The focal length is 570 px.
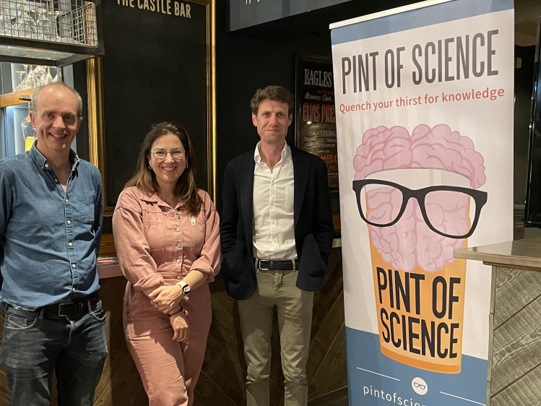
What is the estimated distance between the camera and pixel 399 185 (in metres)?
2.55

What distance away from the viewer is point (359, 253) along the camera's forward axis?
2727 mm

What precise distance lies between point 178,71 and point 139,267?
5.78 feet

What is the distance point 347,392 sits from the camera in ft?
13.1

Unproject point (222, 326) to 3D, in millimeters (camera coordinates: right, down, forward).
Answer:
(-272, 706, 3211)

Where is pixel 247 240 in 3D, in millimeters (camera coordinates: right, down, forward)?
(-116, 185, 2807)

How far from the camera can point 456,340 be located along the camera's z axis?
242cm

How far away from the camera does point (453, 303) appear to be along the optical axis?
2.43 meters

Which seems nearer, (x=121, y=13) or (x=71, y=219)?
(x=71, y=219)

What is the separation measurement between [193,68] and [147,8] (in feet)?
1.56

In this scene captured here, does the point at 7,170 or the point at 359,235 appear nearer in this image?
the point at 7,170

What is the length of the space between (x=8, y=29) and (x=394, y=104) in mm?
1791

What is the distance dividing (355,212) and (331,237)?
0.20 meters

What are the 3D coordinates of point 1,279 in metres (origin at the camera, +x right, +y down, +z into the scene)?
(-1.02, 0.29, 2.10)

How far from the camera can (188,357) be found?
99.5 inches

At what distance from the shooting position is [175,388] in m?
2.37

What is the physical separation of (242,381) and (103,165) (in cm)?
151

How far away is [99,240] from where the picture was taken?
7.65ft

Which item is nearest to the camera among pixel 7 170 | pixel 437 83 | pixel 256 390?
pixel 7 170

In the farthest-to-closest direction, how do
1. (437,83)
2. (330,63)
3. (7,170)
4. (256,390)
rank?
1. (330,63)
2. (256,390)
3. (437,83)
4. (7,170)

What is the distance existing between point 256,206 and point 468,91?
110 cm

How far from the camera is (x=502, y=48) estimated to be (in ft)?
7.25

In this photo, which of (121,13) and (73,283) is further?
(121,13)
